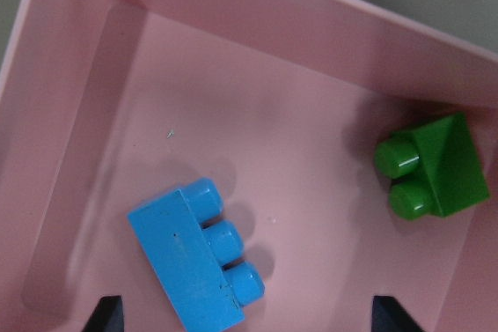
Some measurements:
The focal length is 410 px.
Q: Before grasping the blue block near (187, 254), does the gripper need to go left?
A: Yes.
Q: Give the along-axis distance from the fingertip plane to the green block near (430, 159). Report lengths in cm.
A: About 11.7 cm.
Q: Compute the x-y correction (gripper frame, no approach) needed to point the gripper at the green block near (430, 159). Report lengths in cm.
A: 12.7 cm right, 4.1 cm up.
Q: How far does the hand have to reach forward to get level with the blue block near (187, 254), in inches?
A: About 3.9 in.
